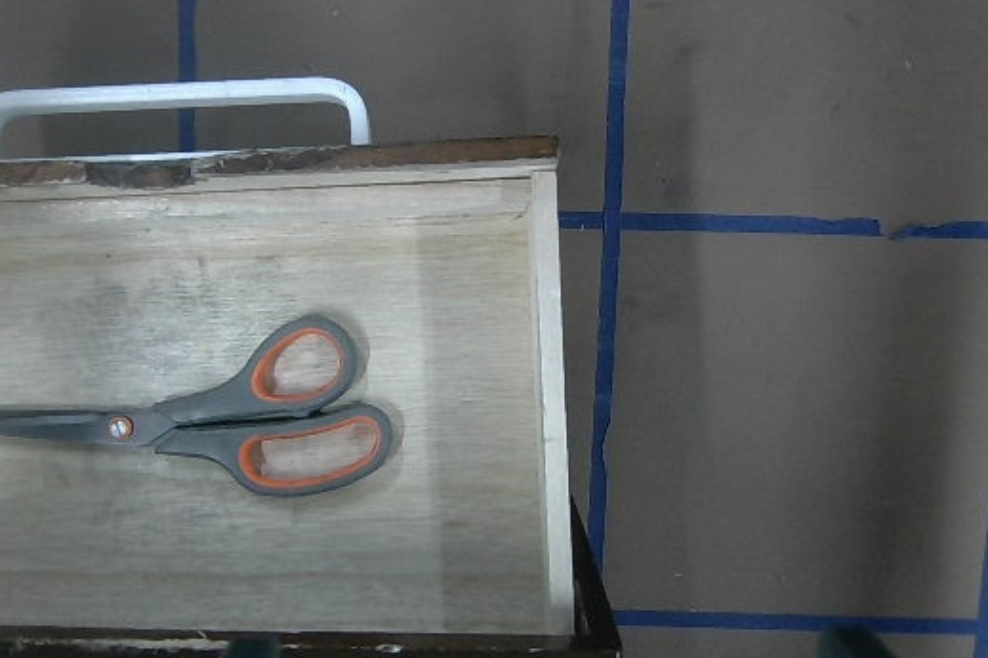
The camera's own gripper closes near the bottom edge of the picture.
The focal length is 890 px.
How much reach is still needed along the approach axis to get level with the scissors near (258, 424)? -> Around 238 millimetres forward.
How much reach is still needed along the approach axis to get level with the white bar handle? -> Around 249 millimetres forward.
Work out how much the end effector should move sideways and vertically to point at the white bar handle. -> Move 93 millimetres to the left and 135 millimetres up to align with the white bar handle.
